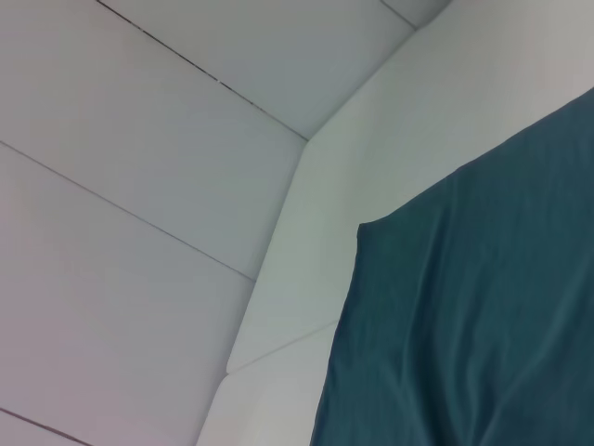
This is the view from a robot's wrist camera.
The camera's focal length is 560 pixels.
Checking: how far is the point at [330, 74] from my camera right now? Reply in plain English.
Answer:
The camera sees the point at [330, 74] at a depth of 117.6 cm.
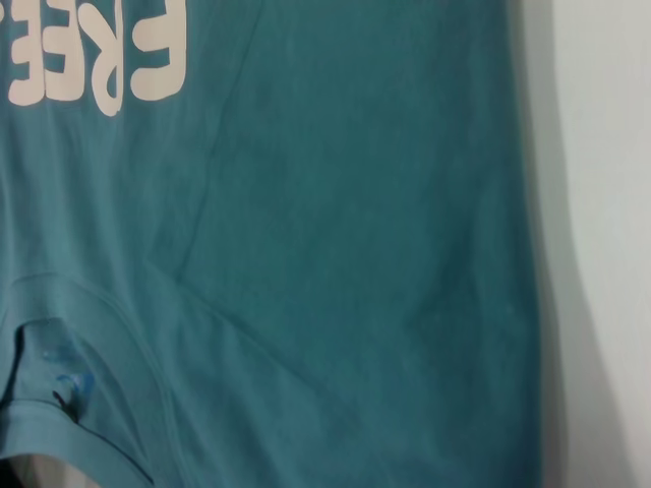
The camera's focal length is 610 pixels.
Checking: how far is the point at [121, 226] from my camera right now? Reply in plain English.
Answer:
The camera sees the point at [121, 226] at a depth of 27.6 cm.
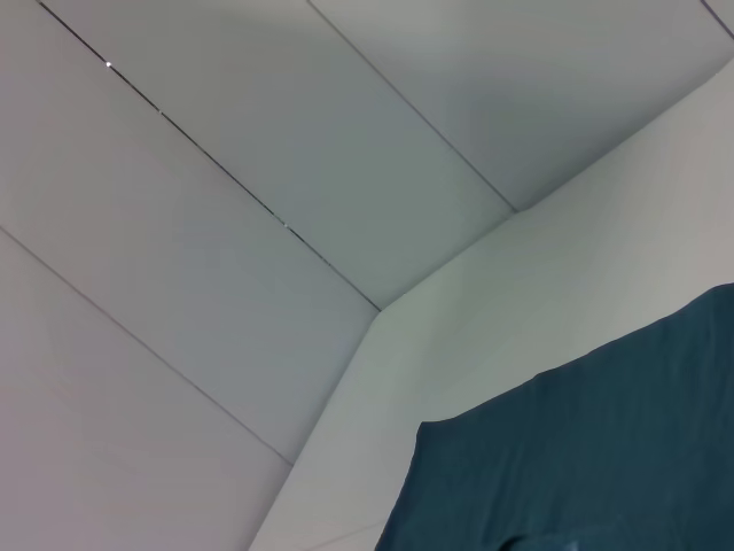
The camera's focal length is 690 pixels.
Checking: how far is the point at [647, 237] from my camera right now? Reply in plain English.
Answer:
The camera sees the point at [647, 237] at a depth of 74.2 cm.
